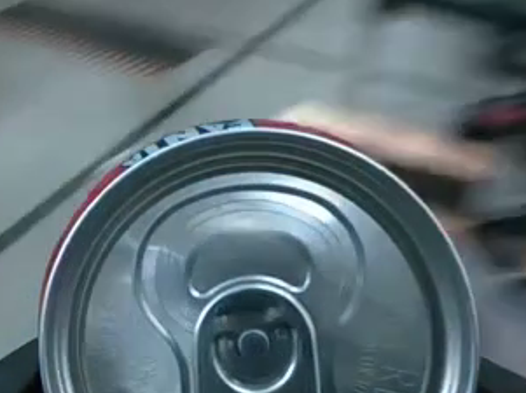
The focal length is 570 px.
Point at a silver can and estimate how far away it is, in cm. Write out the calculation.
Pixel: (257, 332)
Opposite edges: (41, 342), (476, 342)
Apparent size = 476 - 41 = 435 px
True size ≈ 5.6 cm
Distance from the camera = focal length · true size / apparent size = 570 · 5.6 / 435 = 7.3 cm
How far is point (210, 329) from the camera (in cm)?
7.1
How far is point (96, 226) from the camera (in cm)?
7.4
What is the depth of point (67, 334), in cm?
7.6
